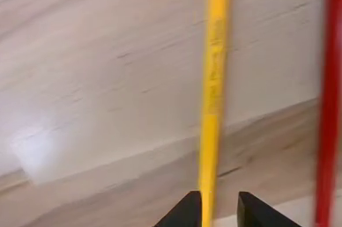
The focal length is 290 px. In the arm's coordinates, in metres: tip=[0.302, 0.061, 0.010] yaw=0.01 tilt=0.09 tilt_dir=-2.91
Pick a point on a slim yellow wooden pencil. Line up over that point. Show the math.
Slim yellow wooden pencil: pixel (213, 110)
Going straight down, the gripper lands at: (224, 179)
Gap right in the picture: about -0.006 m
Gap up in the picture: about 0.032 m
Picture right, in the arm's axes = (cos(yaw), sin(yaw)) = (cos(0.01), sin(0.01)) = (1.000, 0.010)
Picture up, in the arm's axes = (-sin(yaw), cos(yaw)) = (-0.010, 1.000)
Move = gap right * picture right + gap up * picture up = -0.006 * (1.000, 0.010) + 0.032 * (-0.010, 1.000) = (-0.006, 0.032) m
New position = tip + move = (0.302, 0.061) + (-0.006, 0.032) = (0.296, 0.093) m
Length of the move = sqrt((-0.006)^2 + 0.032^2) = 0.033 m
Lined up before the move (within 0.02 m)? 0.033 >= 0.02, so no
